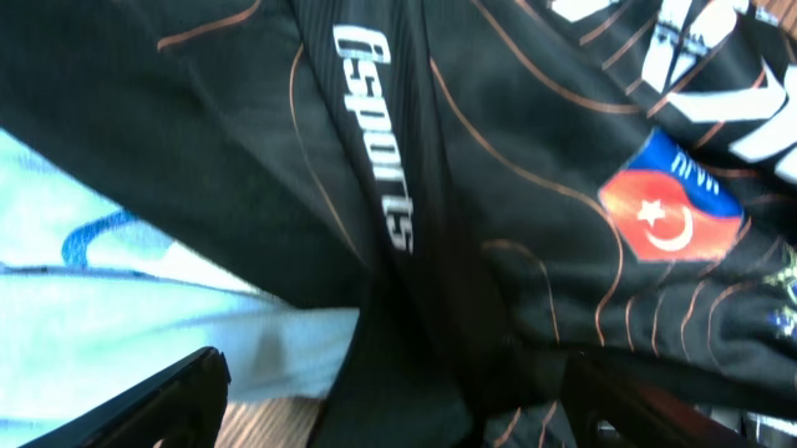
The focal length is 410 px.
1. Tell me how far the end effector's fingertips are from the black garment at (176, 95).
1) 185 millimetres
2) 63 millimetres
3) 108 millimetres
3
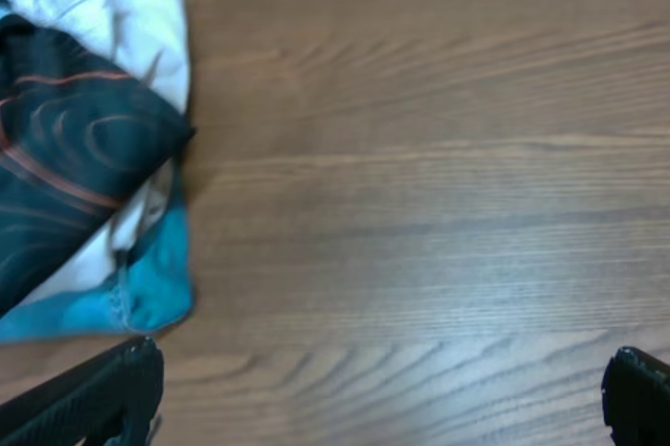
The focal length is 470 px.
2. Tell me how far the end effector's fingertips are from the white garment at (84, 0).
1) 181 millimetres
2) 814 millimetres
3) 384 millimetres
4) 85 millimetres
3
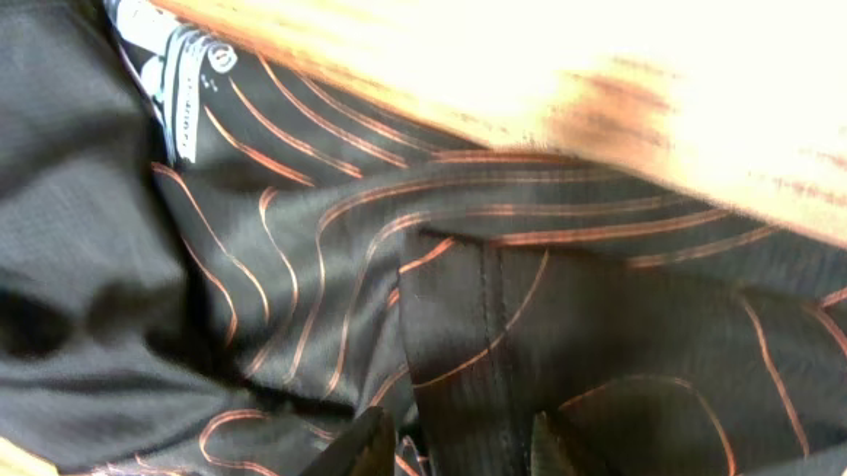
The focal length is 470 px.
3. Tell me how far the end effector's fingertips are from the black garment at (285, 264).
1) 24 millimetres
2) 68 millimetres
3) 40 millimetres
2
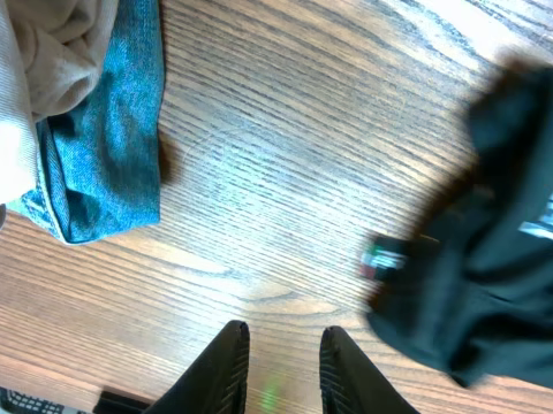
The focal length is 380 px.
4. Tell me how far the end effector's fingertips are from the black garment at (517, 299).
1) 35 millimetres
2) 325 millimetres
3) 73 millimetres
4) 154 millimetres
4
